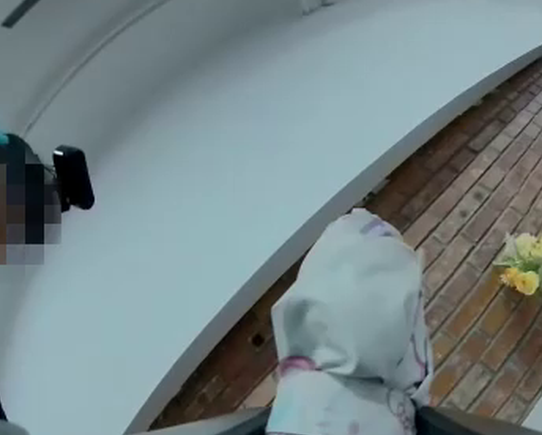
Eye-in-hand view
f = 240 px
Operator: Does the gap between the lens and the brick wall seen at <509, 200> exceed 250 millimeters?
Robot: yep
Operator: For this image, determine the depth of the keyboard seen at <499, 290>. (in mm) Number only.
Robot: keyboard not visible
